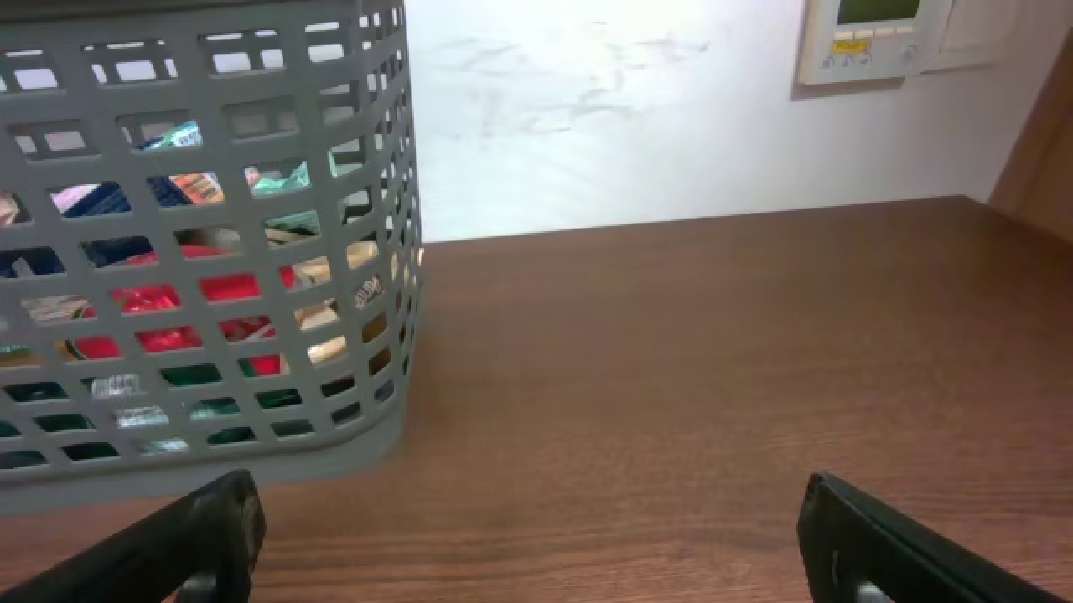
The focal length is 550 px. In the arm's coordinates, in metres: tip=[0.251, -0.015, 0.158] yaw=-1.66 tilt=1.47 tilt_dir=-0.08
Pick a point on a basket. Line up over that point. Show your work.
Basket: at (361, 427)
Where the gripper would land: below the picture
Offset right in the picture ≈ -0.108 m
Offset up in the picture ≈ 0.165 m
Picture right, in the arm's axes = (cos(yaw), sin(yaw)) = (cos(-1.66), sin(-1.66)) = (-0.089, -0.996)
Picture up, in the arm's axes = (-sin(yaw), cos(yaw)) = (0.996, -0.089)
Move = offset right × picture right + offset up × picture up = -0.108 × (-0.089, -0.996) + 0.165 × (0.996, -0.089) = (0.174, 0.093) m
New position = tip + move = (0.251, -0.015) + (0.174, 0.093) = (0.425, 0.078) m
Distance to move = √(0.174² + 0.093²) = 0.197 m
Lined up before moving (within 0.02 m)? 0.197 ≥ 0.02, so no
